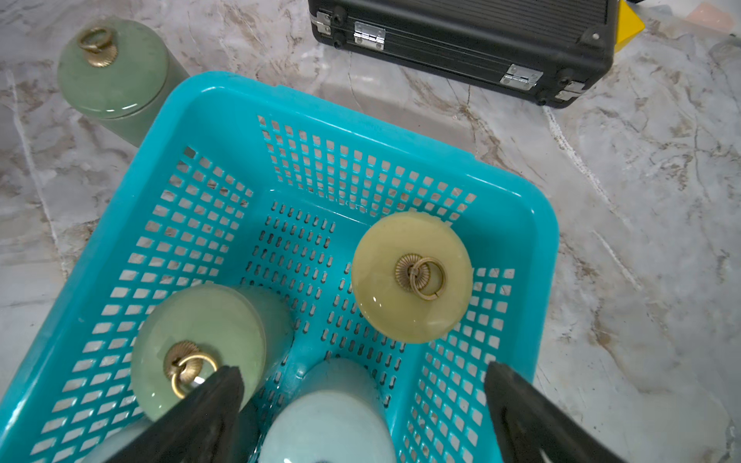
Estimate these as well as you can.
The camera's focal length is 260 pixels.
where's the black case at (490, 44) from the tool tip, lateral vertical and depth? right: 4.6 inches, up: 4.9 inches, forward: 9.2 inches
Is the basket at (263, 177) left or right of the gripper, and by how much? left: 3.9 inches
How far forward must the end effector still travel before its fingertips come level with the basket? 7.0 inches
